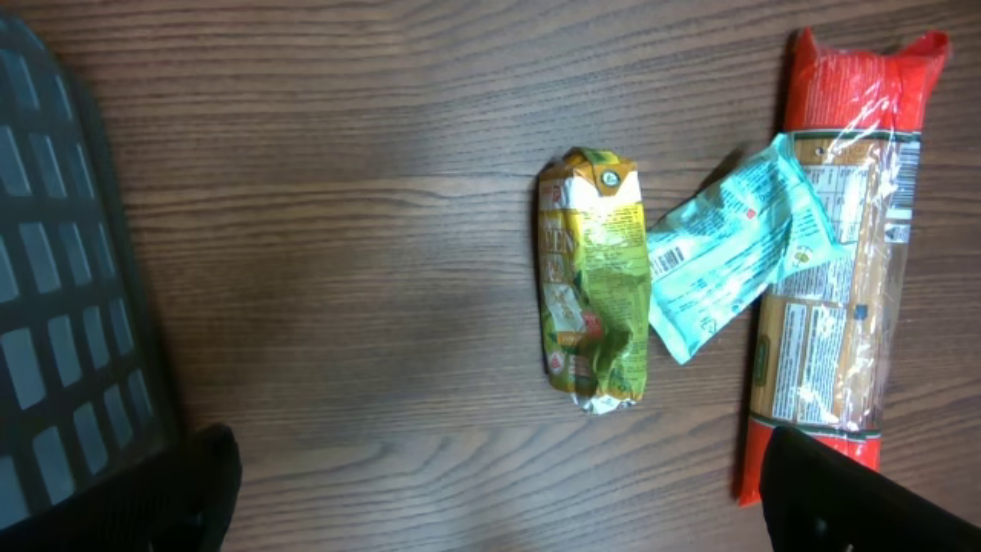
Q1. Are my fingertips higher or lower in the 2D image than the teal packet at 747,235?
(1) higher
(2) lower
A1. 2

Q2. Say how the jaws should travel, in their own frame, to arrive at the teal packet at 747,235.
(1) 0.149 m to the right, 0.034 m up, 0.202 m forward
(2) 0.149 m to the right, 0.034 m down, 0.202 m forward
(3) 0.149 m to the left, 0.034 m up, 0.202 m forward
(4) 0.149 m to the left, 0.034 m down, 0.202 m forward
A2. 2

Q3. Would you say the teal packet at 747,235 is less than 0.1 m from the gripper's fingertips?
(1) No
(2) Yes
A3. 1

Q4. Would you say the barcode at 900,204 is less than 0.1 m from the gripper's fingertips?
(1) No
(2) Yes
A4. 1

